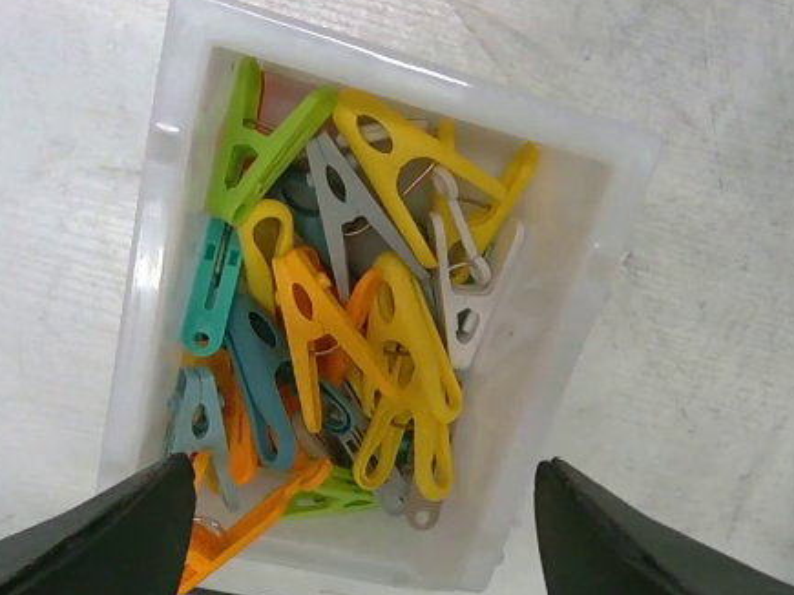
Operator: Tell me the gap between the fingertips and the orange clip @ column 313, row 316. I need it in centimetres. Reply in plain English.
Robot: The gap from the gripper tips to the orange clip @ column 313, row 316 is around 8.1 cm.
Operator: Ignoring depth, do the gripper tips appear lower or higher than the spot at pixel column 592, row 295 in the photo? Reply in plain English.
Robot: The gripper tips are lower in the photo.
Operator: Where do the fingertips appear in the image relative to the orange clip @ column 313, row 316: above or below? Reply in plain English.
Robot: The fingertips appear below the orange clip @ column 313, row 316 in the image.
